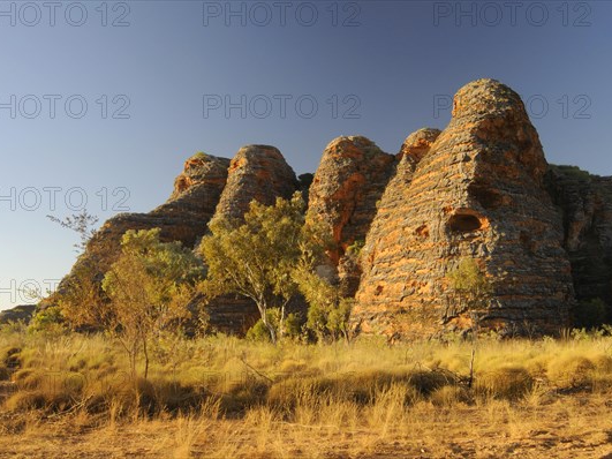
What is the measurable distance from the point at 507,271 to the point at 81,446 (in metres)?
17.2

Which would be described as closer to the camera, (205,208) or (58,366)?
(58,366)

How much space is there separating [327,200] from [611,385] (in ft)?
84.5

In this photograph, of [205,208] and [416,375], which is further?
[205,208]

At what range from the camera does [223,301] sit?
30490 millimetres

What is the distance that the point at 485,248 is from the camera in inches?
743

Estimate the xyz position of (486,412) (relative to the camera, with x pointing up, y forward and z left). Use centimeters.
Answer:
(-314, 721, -311)

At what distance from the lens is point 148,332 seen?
9900 mm

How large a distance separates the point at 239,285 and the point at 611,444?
1894cm

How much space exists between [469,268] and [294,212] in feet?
32.8

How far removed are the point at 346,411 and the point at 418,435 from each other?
4.90 ft

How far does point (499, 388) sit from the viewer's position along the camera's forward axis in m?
8.84

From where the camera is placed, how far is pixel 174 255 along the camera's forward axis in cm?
2911

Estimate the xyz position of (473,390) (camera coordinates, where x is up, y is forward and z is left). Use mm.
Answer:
(-3360, 8781, -3494)

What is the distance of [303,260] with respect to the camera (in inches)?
851

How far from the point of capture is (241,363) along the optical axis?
10.5m

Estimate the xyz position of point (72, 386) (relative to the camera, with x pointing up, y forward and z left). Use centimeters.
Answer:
(-315, 860, 469)

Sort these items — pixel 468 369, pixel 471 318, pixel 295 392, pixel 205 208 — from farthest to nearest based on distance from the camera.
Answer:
1. pixel 205 208
2. pixel 471 318
3. pixel 468 369
4. pixel 295 392

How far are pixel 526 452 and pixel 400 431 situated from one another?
1627 mm

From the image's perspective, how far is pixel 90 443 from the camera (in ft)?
19.2

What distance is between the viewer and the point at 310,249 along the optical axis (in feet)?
70.7

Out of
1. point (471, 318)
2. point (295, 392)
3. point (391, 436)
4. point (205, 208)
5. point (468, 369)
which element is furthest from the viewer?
point (205, 208)

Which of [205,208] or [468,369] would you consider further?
[205,208]
